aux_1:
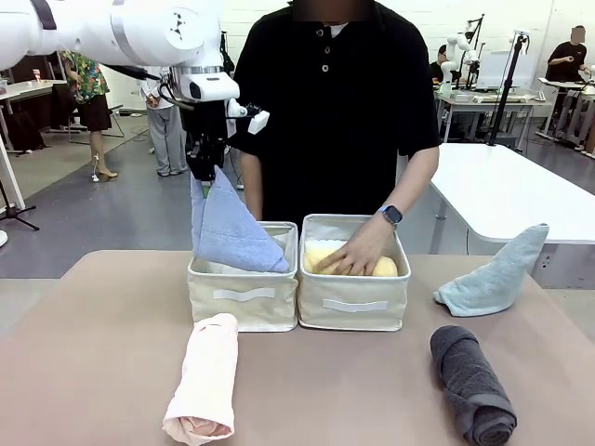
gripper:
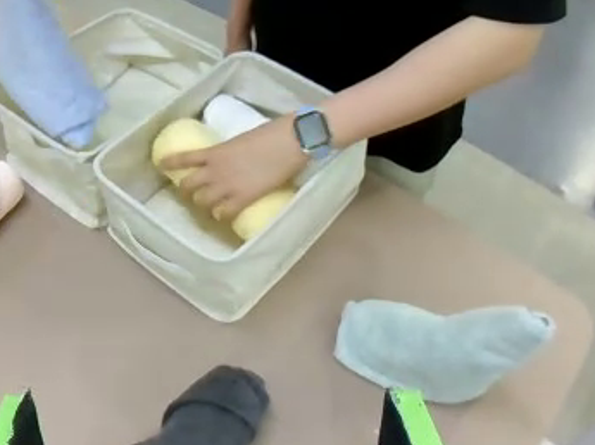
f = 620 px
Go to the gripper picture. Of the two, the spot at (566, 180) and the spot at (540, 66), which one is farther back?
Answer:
spot at (540, 66)
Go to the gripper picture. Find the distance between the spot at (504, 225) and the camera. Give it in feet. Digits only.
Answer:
6.6
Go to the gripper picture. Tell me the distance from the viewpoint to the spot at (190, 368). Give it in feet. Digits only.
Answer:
2.3
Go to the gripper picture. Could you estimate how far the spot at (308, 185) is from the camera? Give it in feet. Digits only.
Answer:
2.2
